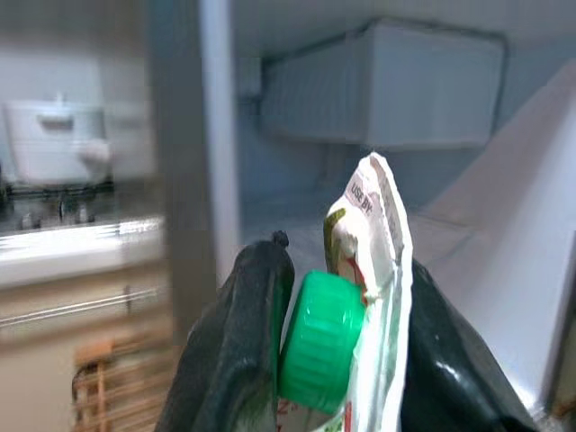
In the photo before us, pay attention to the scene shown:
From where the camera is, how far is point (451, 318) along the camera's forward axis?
0.07 m

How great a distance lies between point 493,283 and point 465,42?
23.8cm

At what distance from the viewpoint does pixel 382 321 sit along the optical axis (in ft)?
0.22

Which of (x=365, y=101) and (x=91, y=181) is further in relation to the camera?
(x=91, y=181)

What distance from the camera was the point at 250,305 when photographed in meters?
0.07

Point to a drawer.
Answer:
(378,85)

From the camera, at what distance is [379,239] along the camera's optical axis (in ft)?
0.26

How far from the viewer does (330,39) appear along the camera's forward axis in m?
0.32

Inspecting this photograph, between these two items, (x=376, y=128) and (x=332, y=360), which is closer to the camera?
(x=332, y=360)

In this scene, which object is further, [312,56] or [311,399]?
[312,56]

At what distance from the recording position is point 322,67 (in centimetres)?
33.7

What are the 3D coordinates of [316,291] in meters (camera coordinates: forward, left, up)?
(0.079, -0.005, -0.015)

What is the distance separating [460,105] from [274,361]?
0.37 metres

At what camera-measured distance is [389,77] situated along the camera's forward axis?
1.045 ft

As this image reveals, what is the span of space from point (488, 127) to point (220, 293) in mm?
358

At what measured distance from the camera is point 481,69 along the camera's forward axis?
34.1 centimetres

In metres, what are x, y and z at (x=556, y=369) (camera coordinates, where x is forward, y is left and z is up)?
(0.341, -0.247, -0.139)

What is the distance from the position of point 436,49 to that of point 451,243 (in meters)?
0.20

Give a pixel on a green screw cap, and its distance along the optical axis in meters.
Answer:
(360,306), 0.077 meters
